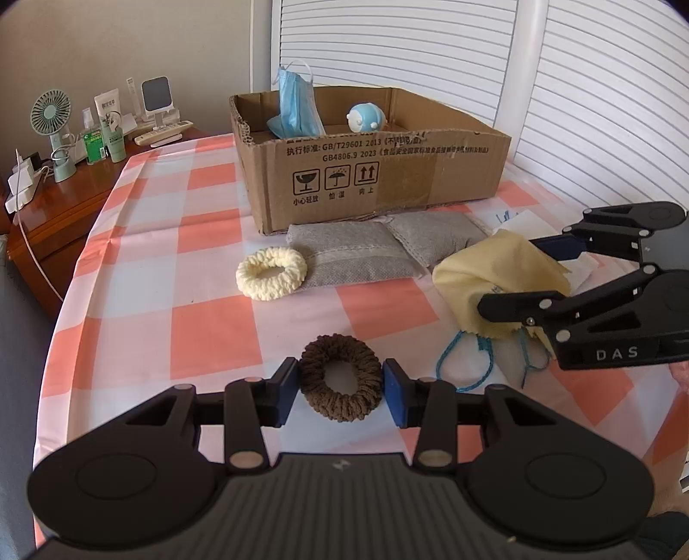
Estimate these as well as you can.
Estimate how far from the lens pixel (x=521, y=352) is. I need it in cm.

Maybe 17.7 cm.

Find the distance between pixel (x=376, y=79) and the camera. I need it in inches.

Estimated at 24.1 in.

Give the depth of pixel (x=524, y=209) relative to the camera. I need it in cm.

30.9 cm from the camera.

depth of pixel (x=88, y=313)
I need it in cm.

Pixel (x=88, y=313) sits about 17.5 cm away.

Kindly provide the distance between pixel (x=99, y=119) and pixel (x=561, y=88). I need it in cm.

roughly 84.1 cm

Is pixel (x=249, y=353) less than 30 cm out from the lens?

yes

